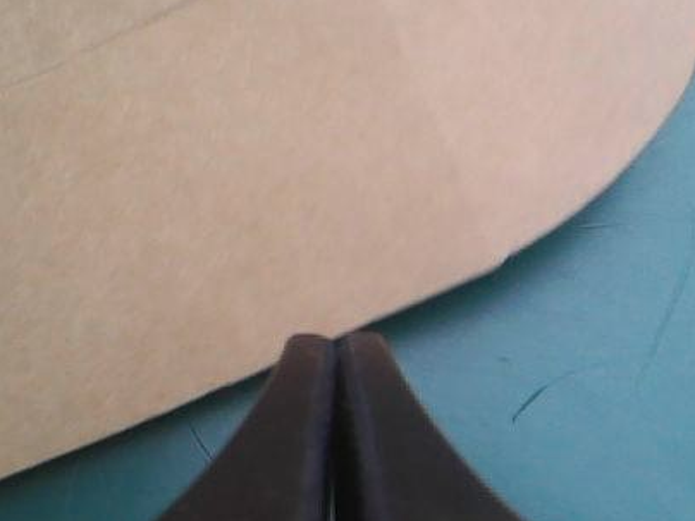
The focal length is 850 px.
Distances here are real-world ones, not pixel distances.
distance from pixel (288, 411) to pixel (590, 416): 10.5 cm.
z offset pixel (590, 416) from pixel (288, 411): 8.7 cm.
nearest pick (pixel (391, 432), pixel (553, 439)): Pixel (391, 432).
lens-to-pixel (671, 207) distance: 19.4 cm.
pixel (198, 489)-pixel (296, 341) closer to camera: Pixel (198, 489).
